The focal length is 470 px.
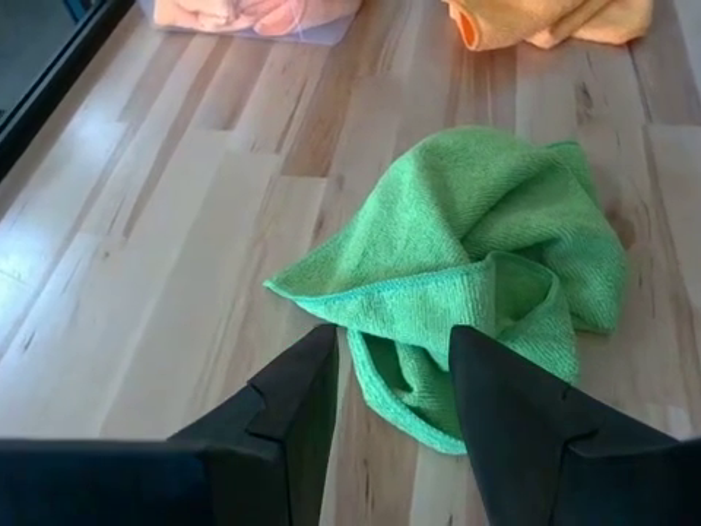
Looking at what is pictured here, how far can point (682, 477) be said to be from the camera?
0.134 ft

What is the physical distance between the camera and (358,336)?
262mm

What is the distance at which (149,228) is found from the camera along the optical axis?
1.137 ft

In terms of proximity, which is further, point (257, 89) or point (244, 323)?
point (257, 89)

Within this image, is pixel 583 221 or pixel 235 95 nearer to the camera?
pixel 583 221

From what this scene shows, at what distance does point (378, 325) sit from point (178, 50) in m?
0.372

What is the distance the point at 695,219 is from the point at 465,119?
171mm

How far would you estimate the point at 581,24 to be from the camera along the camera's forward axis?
15.59 inches

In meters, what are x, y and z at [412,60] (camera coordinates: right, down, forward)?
(0.054, -0.177, 0.413)

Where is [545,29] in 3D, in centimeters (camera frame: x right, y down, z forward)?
(16.2, -19.4, 39.0)

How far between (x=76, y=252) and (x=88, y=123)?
14.5 cm

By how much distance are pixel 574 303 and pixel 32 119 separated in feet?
1.512

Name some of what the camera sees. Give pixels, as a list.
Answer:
- crumpled lime green towel (472,263)

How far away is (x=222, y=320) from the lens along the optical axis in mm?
298

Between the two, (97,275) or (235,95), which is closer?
(97,275)

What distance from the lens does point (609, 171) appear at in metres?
0.323

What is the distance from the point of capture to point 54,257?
34.3 centimetres

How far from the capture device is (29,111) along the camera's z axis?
41.7 centimetres
